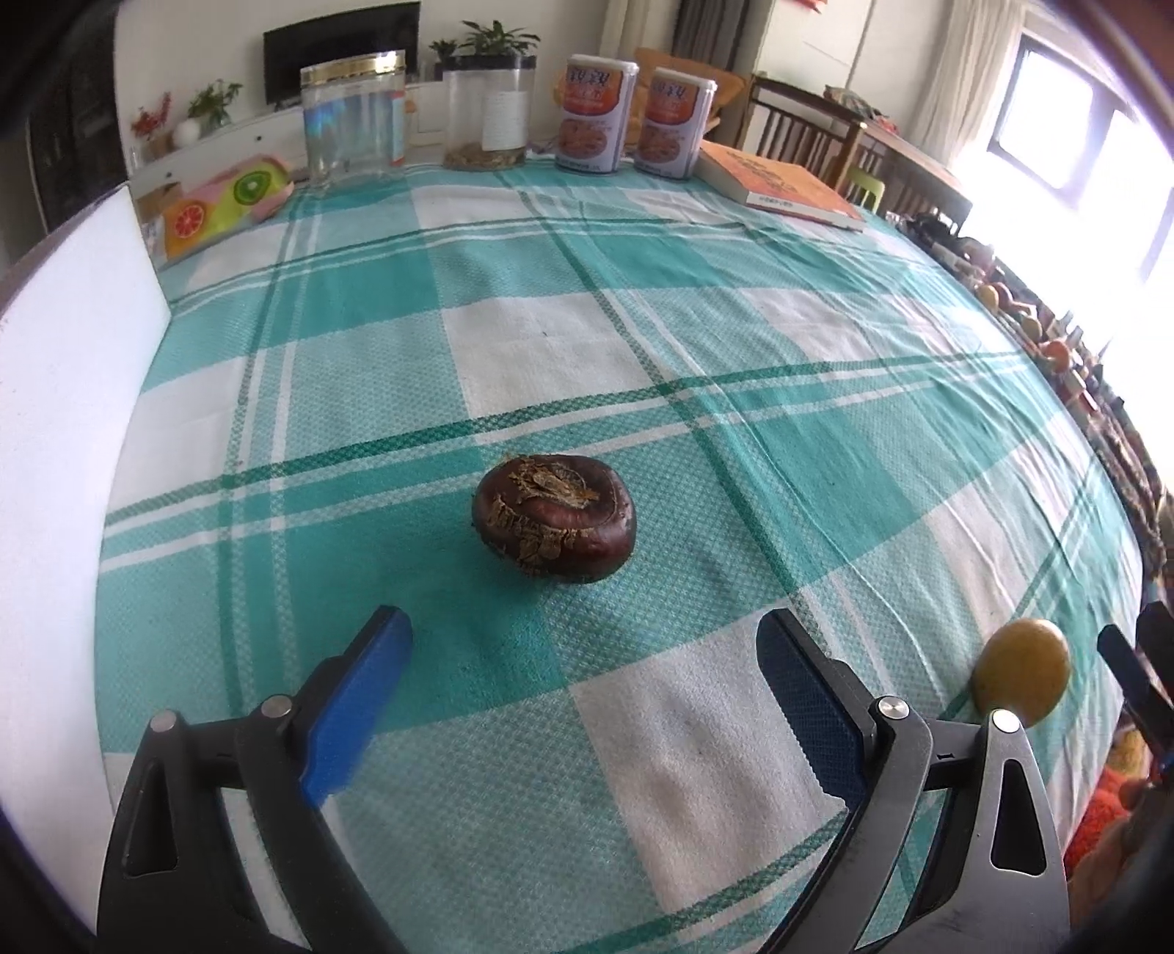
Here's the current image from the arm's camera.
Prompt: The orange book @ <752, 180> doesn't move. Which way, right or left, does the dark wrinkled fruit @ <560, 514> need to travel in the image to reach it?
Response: right

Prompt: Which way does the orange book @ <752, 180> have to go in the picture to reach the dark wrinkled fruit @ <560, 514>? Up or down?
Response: down

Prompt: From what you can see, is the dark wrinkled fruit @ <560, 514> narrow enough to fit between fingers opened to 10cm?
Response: yes

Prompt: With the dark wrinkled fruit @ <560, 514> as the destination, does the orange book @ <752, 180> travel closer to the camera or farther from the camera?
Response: closer

